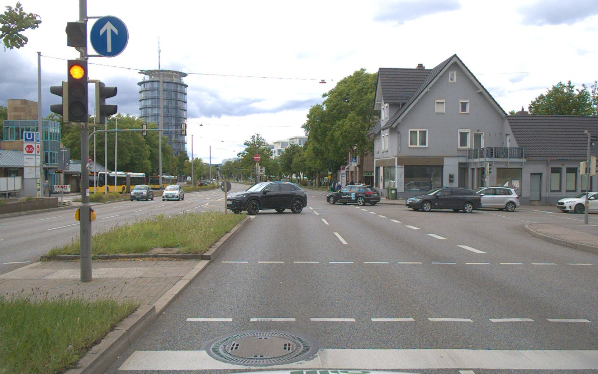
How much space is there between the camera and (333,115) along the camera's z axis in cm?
6069

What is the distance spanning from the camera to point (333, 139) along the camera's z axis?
6084 centimetres

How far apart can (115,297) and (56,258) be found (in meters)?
3.75

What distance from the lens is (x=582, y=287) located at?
783cm

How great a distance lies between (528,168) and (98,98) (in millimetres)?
38784

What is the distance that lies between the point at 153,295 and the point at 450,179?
40136mm

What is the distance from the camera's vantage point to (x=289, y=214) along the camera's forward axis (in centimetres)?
2490

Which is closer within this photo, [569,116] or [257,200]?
[257,200]

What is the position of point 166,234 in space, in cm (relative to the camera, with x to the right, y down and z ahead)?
(-329, 116, 1201)

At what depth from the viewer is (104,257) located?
9598mm

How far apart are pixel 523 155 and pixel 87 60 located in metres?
38.6

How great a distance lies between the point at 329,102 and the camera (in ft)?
203

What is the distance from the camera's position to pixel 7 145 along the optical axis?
62594 millimetres

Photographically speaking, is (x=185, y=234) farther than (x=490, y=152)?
No

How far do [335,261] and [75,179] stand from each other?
7139 centimetres

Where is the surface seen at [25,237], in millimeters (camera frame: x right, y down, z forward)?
(-8351, 1524, 15088)

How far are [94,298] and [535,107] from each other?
54.2m

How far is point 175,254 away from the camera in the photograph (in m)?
9.78

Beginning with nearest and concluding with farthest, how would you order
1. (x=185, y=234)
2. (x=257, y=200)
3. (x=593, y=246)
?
(x=185, y=234), (x=593, y=246), (x=257, y=200)

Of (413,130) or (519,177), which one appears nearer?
(519,177)

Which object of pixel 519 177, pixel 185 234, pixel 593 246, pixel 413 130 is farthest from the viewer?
pixel 413 130

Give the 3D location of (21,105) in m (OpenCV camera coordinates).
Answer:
(-36.40, -9.69, 64.83)

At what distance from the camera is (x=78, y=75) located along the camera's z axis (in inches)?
288
